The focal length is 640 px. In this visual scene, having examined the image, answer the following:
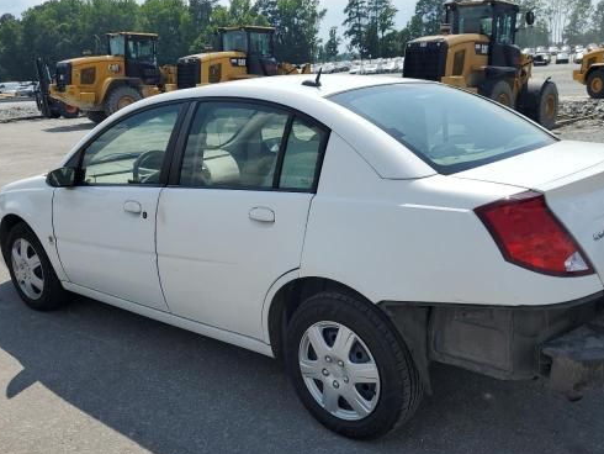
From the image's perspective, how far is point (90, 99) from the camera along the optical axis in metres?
22.0

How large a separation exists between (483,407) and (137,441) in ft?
5.63

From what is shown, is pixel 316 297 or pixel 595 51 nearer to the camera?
pixel 316 297

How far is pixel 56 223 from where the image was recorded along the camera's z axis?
4363mm

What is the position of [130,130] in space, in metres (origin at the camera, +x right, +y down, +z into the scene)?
(-1.06, -0.60, 4.07)

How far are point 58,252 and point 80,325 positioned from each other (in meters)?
0.55

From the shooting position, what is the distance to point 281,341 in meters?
3.26

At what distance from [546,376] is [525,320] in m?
0.24

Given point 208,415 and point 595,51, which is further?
point 595,51

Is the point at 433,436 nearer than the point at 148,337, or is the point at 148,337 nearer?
the point at 433,436

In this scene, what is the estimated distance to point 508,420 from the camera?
306 cm

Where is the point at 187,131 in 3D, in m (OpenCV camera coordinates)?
(-0.63, -0.53, 3.63)

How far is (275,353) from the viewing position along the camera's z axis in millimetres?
3284

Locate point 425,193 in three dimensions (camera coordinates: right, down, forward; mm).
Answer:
(499, -136, 2574)

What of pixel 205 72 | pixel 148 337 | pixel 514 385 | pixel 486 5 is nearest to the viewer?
pixel 514 385

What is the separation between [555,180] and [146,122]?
8.01ft

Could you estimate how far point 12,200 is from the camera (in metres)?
4.77

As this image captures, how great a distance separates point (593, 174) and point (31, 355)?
3431 mm

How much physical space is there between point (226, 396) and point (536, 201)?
1.96m

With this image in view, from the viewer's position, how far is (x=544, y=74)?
5361 centimetres

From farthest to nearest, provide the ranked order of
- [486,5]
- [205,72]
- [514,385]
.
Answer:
1. [205,72]
2. [486,5]
3. [514,385]

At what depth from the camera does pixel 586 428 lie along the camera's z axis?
2.94 m

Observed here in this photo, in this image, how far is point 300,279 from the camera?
2.98m
